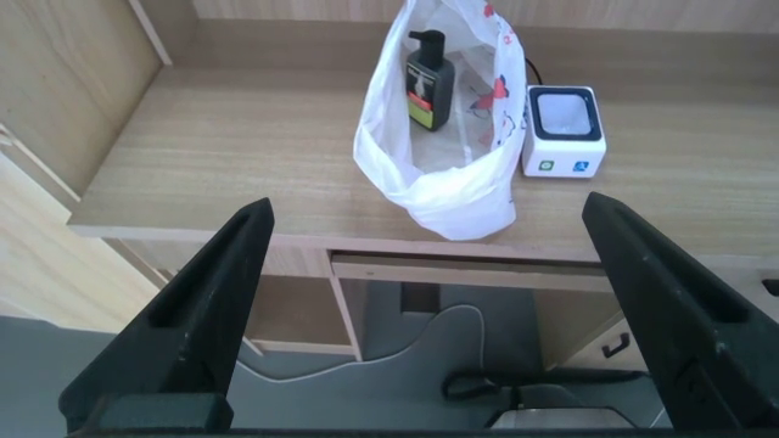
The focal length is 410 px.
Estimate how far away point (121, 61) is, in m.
0.608
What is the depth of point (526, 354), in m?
1.117
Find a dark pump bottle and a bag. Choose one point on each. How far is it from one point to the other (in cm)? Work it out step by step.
Dark pump bottle: pixel (429, 67), depth: about 52.2 cm
Bag: pixel (458, 198), depth: about 42.8 cm
Gap in the image plane: about 17.8 cm
Depth gap = 52.2 - 42.8 = 9.4 cm
Total distance = sqrt(gap in the image plane^2 + depth gap^2) = sqrt(17.8^2 + 9.4^2) = 20.1 cm
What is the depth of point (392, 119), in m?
0.513
